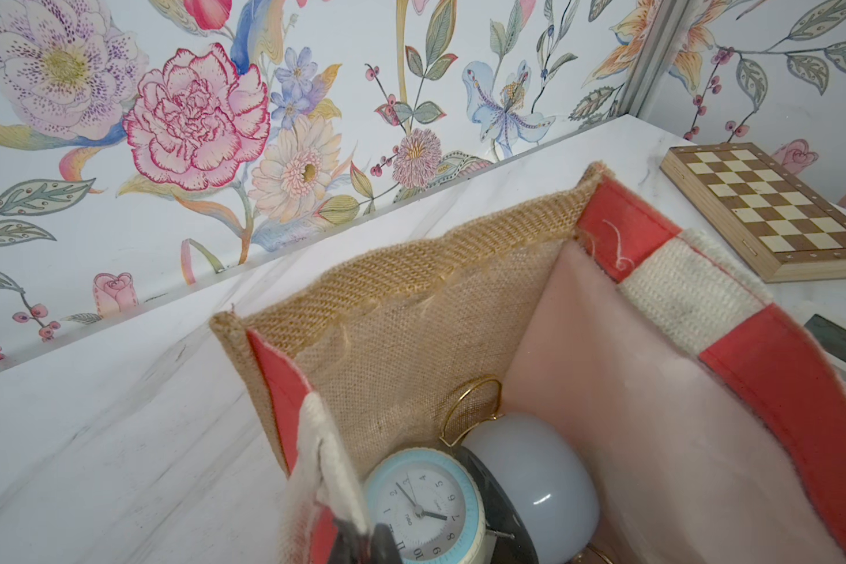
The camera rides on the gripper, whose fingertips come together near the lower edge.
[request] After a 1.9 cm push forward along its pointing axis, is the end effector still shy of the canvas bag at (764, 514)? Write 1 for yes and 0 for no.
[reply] 1
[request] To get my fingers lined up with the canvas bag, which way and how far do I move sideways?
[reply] right 16.1 cm
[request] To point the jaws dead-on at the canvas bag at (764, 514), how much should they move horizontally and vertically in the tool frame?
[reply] right 16.1 cm, down 4.5 cm
